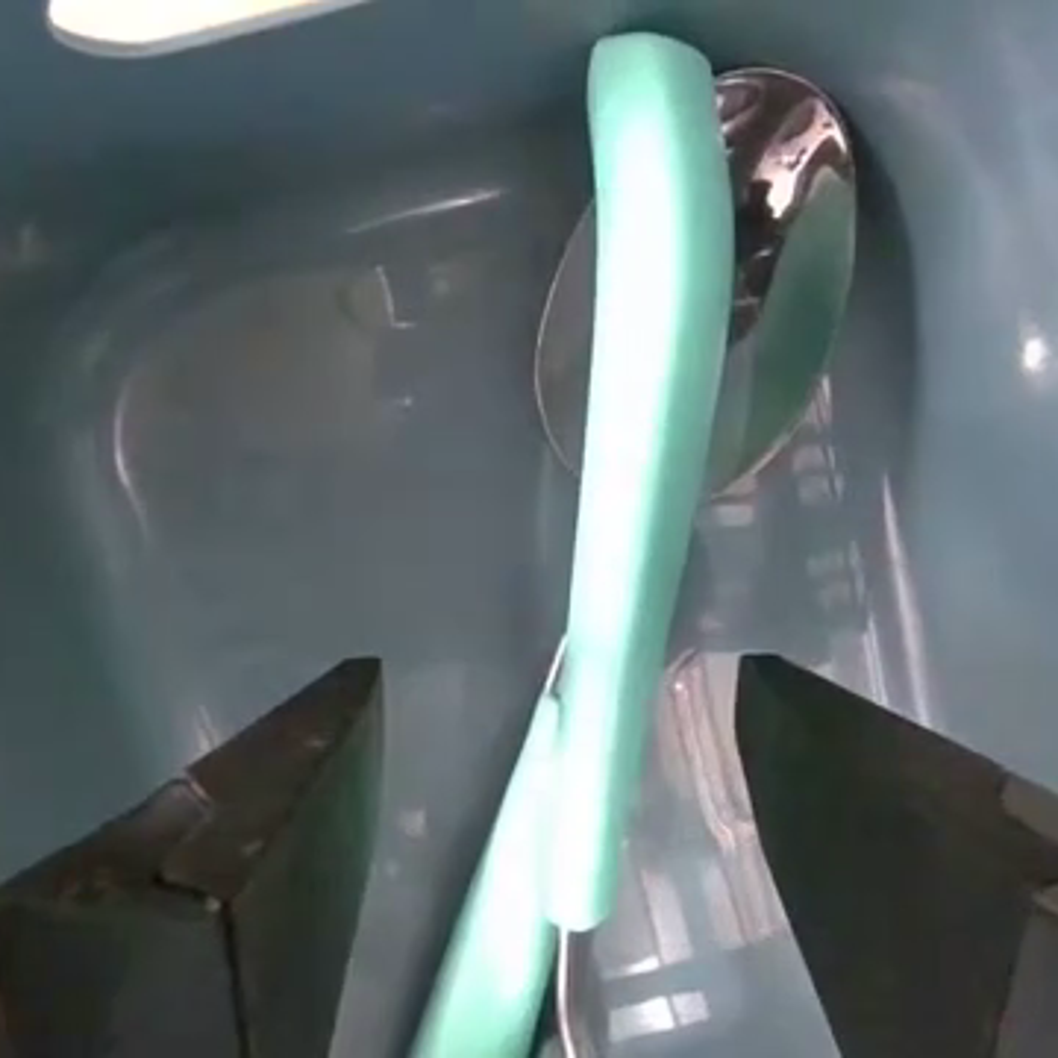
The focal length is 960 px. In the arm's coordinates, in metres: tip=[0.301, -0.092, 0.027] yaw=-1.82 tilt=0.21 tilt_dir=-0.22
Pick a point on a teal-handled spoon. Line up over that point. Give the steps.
Teal-handled spoon: pixel (639, 504)
Where the gripper would land: (568, 696)
Error right in the picture ≈ 0.008 m
Error up in the picture ≈ 0.023 m
Picture right, in the arm's axes = (cos(yaw), sin(yaw)) = (cos(-1.82), sin(-1.82)) = (-0.247, -0.969)
Picture up, in the arm's axes = (-sin(yaw), cos(yaw)) = (0.969, -0.247)
Move = error right · picture right + error up · picture up = 0.008 · (-0.247, -0.969) + 0.023 · (0.969, -0.247) = (0.020, -0.013) m
New position = tip + move = (0.301, -0.092) + (0.020, -0.013) = (0.321, -0.105) m
Length of the move = √(0.020² + (-0.013)²) = 0.024 m
Lined up to begin with (within 0.02 m)? 0.024 ≥ 0.02, so no
